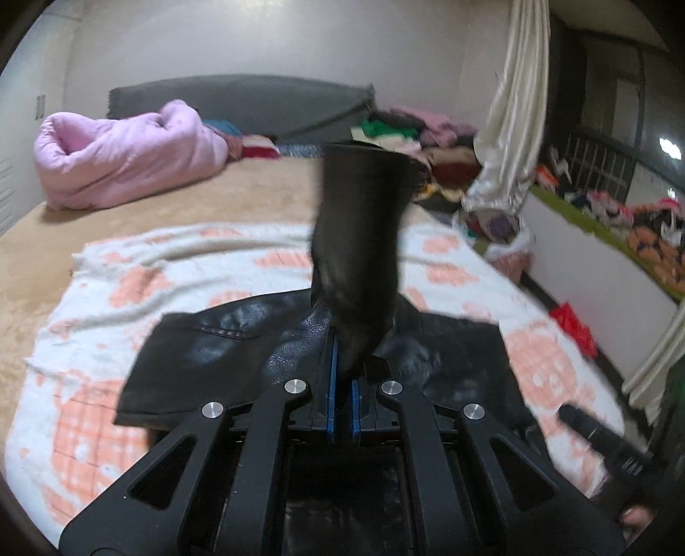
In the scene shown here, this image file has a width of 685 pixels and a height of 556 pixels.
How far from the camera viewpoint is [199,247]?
0.468 m

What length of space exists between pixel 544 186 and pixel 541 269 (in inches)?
23.74

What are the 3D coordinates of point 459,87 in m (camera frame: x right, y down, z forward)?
(1.155, -1.813, 1.924)

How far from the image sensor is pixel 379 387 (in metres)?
0.078

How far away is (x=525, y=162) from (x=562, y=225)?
1.650 ft

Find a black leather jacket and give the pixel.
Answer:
[206, 355]

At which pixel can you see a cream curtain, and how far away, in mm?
(514, 107), 1254 mm

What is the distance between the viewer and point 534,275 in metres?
1.504

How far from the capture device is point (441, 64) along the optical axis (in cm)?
177.1

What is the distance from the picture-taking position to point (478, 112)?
5.783 ft

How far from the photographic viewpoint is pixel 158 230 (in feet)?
1.628

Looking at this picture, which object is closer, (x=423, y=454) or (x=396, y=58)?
(x=423, y=454)

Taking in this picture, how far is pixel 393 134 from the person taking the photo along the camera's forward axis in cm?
150.7

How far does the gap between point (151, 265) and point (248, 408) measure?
455mm

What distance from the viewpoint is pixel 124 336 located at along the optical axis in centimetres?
26.9

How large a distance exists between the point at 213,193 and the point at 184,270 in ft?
1.662

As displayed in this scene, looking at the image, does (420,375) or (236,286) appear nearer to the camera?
(420,375)

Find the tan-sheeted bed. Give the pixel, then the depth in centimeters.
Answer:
[214,201], 74.8 centimeters

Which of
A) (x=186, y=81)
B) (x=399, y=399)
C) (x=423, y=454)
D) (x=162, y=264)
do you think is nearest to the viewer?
(x=423, y=454)

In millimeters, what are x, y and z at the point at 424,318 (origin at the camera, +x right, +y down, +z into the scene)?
(127, 70, 383)

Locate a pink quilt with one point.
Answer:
(120,158)
